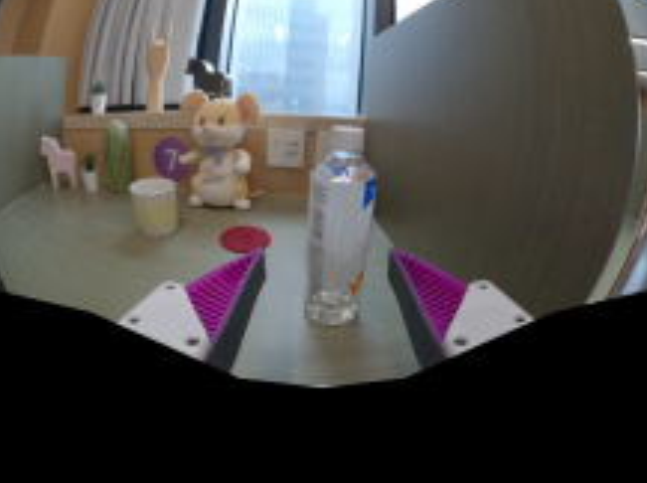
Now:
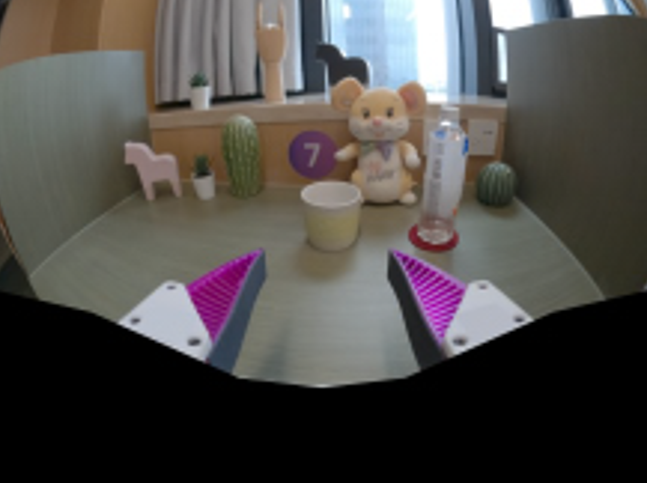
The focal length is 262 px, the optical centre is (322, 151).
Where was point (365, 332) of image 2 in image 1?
[138, 296]
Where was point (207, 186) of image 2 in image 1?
[92, 180]
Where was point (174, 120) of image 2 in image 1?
[78, 122]
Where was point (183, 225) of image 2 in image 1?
[68, 207]
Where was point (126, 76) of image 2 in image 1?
[51, 79]
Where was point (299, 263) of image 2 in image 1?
[124, 242]
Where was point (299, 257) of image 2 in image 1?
[127, 238]
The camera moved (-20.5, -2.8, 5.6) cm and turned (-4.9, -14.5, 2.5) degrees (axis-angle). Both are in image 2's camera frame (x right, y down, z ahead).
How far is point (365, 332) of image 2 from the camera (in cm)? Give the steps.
Same point in image 1: (138, 296)
Lens distortion: too large to triangulate
Depth by eye ~ 23.0 cm
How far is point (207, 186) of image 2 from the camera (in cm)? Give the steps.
Same point in image 1: (92, 180)
Lens distortion: too large to triangulate
Depth by eye ~ 56.6 cm
